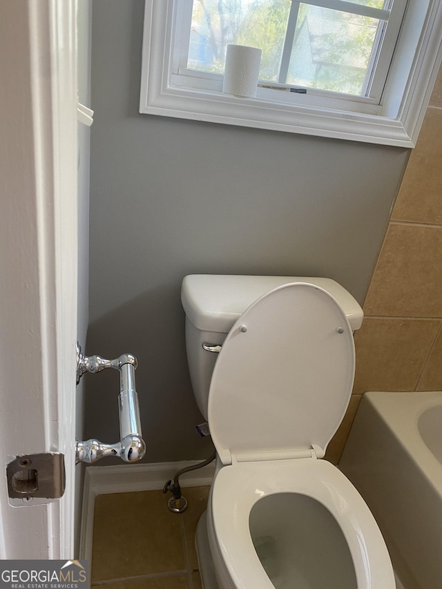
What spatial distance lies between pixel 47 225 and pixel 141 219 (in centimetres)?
82

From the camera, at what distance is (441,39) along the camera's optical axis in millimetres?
1052

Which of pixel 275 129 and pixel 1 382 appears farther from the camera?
pixel 275 129

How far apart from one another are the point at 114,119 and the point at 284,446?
97 centimetres

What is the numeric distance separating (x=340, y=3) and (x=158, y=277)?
90 centimetres

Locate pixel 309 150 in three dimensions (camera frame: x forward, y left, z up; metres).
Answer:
(1.11, -0.24, 0.39)

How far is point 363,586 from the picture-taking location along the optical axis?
886 mm

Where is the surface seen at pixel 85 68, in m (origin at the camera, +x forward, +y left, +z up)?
(0.80, 0.26, 0.44)

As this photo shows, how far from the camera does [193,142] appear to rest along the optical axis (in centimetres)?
104

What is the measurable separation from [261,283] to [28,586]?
861 mm

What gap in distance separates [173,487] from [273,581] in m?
0.44

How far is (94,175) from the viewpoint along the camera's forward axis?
1.01 m

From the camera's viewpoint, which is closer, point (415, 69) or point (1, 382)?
point (1, 382)

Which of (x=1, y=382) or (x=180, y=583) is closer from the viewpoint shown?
(x=1, y=382)

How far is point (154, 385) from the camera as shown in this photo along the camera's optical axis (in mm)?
1321

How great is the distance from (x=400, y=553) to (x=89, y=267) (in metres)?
1.30

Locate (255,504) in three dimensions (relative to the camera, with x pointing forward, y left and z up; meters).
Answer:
(1.08, -0.09, -0.55)

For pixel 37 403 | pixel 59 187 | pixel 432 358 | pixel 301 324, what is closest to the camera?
pixel 59 187

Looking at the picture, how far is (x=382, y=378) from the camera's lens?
4.83ft

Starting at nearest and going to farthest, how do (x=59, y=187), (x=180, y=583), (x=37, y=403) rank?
(x=59, y=187) → (x=37, y=403) → (x=180, y=583)

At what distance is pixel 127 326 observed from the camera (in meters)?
1.21

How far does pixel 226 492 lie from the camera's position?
103 cm

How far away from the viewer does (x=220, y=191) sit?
1.11 m
